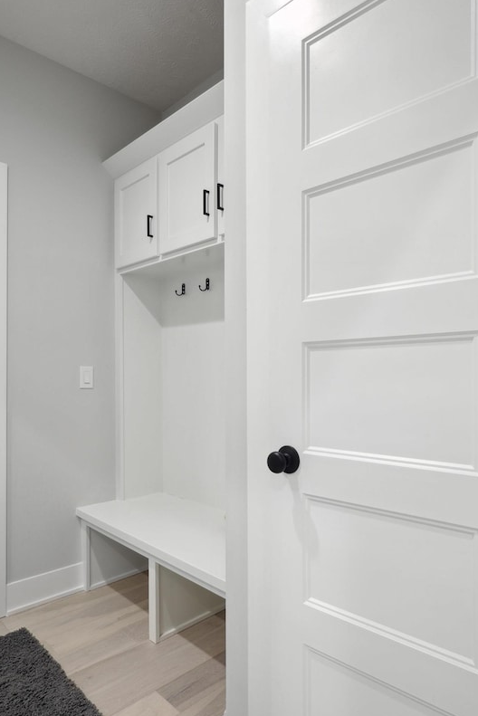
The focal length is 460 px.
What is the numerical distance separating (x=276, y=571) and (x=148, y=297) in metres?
1.94

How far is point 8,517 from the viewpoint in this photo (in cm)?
223

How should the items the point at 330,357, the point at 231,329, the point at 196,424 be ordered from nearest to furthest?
the point at 330,357, the point at 231,329, the point at 196,424

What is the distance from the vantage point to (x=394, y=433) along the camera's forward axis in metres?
0.95

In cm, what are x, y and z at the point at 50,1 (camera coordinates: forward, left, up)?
(206, 80, 152)

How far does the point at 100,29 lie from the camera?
7.23ft

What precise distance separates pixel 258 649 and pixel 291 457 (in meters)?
0.53

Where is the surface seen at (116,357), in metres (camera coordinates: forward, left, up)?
(2.65, 0.70, 0.00)

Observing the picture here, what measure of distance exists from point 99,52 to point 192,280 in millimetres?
1181

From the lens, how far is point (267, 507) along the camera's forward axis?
1173 mm

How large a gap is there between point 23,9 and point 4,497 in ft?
7.21

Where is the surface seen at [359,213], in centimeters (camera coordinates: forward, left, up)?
(102, -27, 32)

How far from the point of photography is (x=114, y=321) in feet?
8.71

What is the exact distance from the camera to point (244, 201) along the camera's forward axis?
1.30m

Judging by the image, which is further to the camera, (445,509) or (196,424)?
(196,424)

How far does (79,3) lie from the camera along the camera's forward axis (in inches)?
81.2

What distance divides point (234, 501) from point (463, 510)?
2.08ft

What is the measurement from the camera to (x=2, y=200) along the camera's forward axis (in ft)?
7.38

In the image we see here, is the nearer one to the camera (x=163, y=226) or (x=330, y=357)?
(x=330, y=357)

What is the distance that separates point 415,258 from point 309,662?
0.97 metres

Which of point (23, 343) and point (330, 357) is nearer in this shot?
point (330, 357)

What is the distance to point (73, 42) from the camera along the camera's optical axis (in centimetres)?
230

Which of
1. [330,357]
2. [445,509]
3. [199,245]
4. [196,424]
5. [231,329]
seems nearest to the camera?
[445,509]
